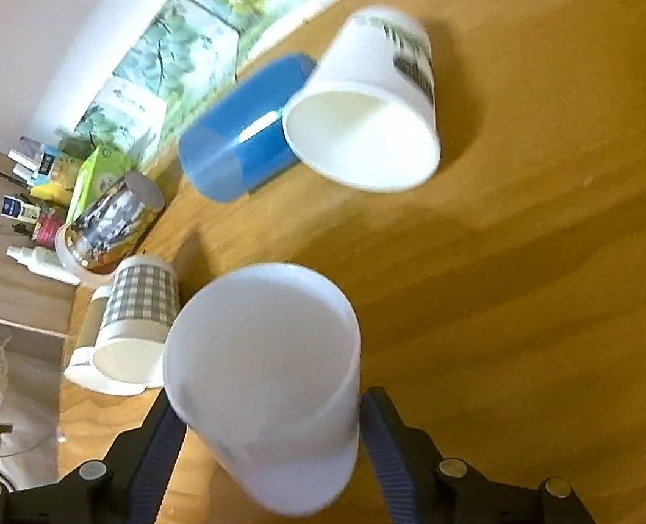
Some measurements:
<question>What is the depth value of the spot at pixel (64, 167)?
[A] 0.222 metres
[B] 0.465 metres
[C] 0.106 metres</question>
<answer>[B]</answer>
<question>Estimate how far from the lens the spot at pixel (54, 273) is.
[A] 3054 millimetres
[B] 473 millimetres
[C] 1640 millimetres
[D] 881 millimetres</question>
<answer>[B]</answer>
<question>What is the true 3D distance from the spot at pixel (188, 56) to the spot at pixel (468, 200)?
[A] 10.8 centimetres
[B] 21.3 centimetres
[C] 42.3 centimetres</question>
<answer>[C]</answer>
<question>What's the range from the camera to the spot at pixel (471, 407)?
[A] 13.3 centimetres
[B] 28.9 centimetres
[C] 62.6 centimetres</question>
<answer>[A]</answer>
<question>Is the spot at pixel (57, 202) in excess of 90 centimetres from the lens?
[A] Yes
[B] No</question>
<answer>[B]</answer>
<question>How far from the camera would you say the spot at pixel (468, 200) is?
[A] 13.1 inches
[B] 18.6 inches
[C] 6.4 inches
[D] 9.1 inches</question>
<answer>[C]</answer>
